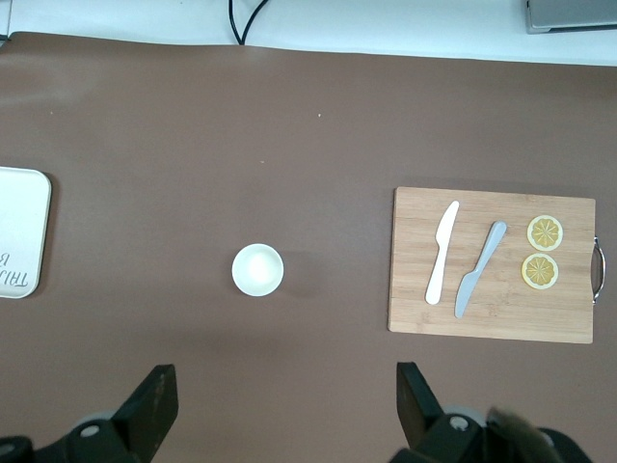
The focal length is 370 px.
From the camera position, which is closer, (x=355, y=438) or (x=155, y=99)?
(x=355, y=438)

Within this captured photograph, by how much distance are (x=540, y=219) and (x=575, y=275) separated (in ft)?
0.35

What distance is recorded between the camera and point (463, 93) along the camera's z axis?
63.9 cm

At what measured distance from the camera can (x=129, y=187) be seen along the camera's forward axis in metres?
0.64

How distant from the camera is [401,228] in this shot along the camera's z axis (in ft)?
2.01

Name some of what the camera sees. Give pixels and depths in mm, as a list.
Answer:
- wooden cutting board [492, 265]: 608 mm

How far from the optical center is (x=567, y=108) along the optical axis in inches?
24.97

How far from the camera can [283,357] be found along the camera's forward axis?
616 mm

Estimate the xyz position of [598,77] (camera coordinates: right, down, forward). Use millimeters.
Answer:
(495, -268, 637)

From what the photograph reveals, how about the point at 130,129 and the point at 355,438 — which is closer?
the point at 355,438

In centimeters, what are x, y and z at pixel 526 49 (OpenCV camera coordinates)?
(37.6, -31.9, 64.2)

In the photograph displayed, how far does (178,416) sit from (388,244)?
448mm

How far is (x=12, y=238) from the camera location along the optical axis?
0.63 meters

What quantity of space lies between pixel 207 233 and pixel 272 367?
0.810 feet

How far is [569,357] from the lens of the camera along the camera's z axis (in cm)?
60.8

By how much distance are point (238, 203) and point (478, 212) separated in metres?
0.40

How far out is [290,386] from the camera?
613 mm
